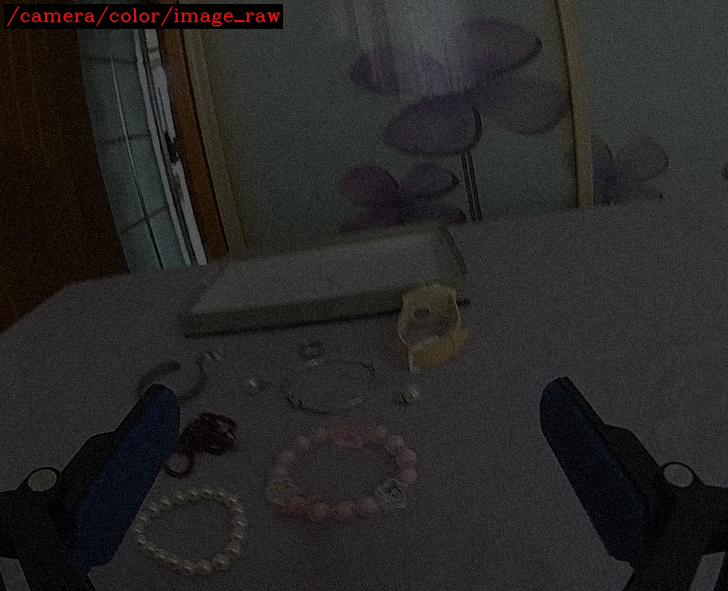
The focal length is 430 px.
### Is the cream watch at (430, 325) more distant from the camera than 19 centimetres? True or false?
True

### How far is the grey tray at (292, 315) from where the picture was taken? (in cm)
41.3

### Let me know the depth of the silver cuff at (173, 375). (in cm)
36.5

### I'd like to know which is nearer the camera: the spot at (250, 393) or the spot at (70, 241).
spot at (250, 393)

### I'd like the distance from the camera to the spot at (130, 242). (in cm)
218.5

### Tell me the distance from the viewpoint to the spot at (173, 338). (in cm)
43.5

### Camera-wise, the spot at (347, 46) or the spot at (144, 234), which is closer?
spot at (347, 46)

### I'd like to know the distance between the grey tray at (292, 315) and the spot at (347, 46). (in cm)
66.5

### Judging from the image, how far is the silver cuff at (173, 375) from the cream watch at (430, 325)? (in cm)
23.7

